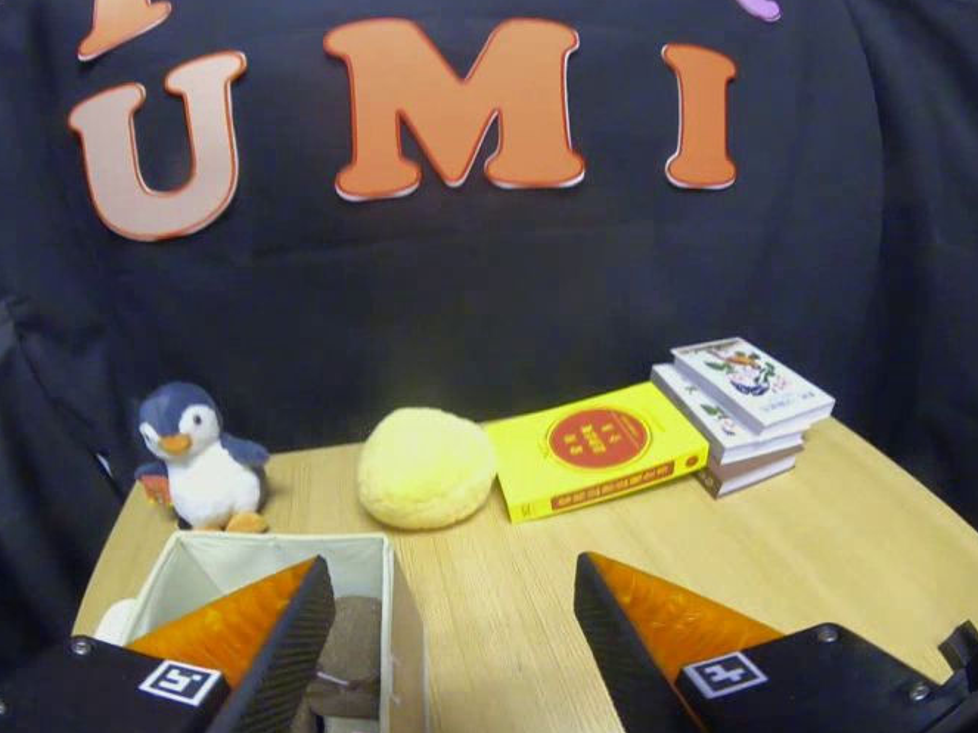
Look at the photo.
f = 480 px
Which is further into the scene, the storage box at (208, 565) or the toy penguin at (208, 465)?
The toy penguin.
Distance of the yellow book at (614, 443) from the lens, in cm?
58.3 centimeters.
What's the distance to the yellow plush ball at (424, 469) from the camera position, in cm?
49.6 centimeters.
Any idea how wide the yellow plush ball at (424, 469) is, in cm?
15.1 centimeters.
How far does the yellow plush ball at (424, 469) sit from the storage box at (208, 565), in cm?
24.6 centimeters.
